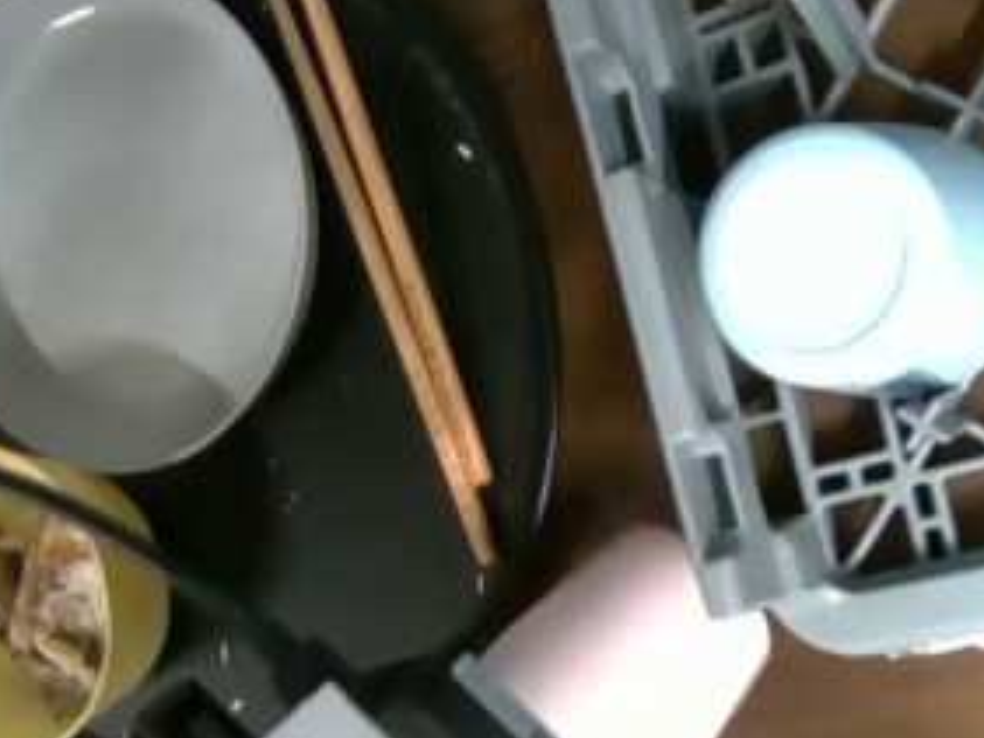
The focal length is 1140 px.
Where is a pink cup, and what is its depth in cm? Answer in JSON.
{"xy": [635, 690], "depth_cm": 30.6}
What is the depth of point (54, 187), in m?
0.445
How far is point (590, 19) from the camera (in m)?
0.264
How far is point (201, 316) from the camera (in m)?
0.428
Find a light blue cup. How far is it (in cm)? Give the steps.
Pixel: (870, 253)
Edges: (868, 124), (868, 393)
Apparent size = 393 − 124 = 269 px
Actual size ≈ 5.8 cm
Distance from the camera = focal length × actual size ÷ apparent size = 1140 × 5.8 ÷ 269 = 24.6 cm
